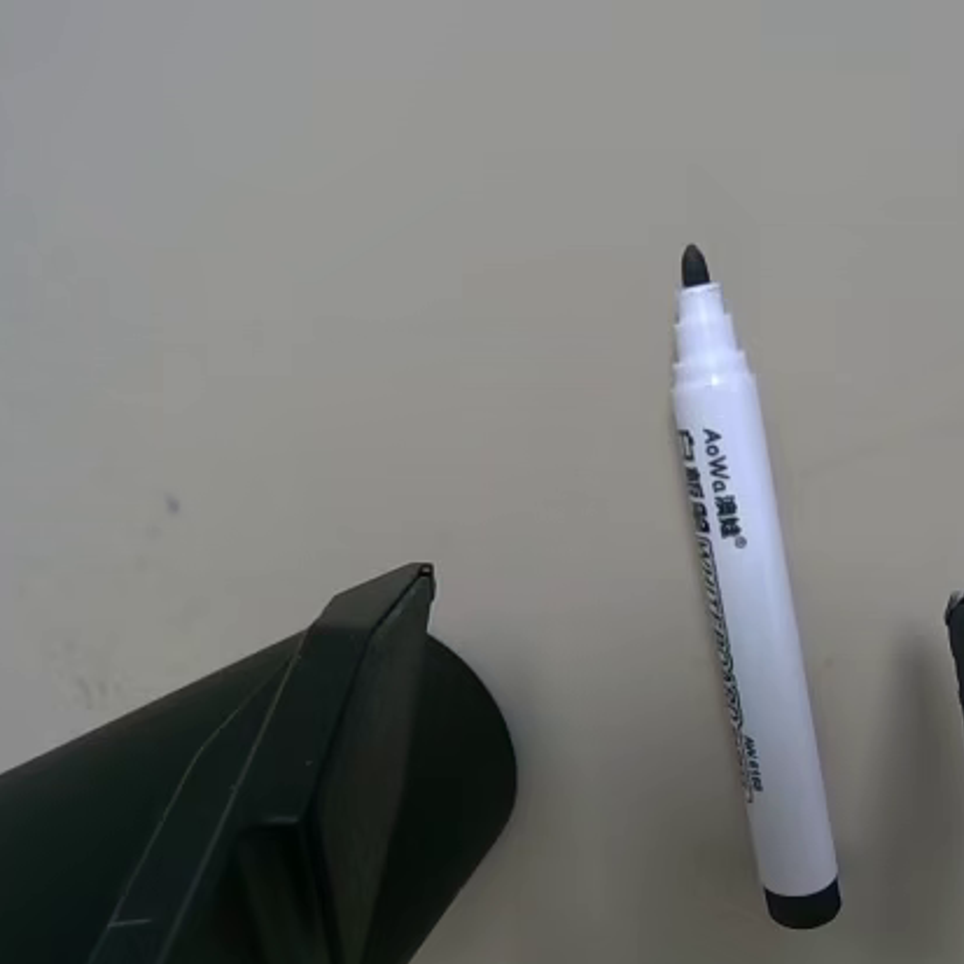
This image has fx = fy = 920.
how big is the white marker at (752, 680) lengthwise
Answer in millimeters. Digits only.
122

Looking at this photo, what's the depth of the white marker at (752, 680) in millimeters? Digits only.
157

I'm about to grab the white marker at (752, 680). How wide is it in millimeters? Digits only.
14

